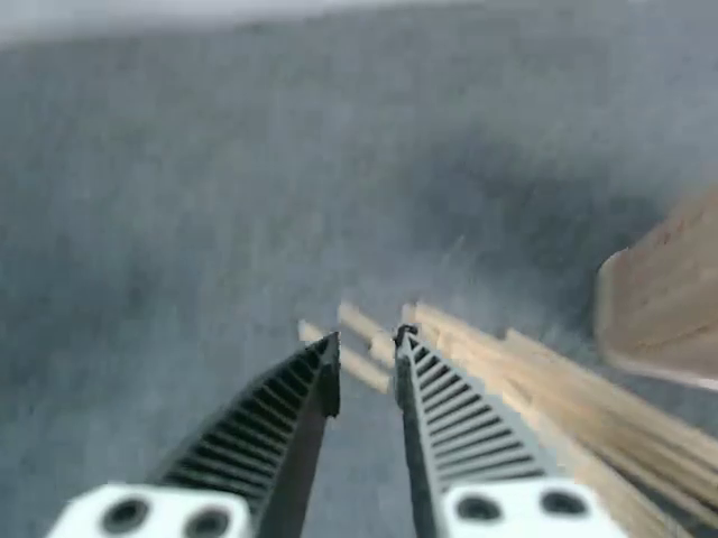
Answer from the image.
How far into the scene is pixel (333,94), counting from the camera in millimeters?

374 mm

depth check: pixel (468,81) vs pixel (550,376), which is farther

pixel (468,81)

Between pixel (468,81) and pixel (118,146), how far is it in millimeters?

257 mm

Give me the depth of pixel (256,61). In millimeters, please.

390 mm

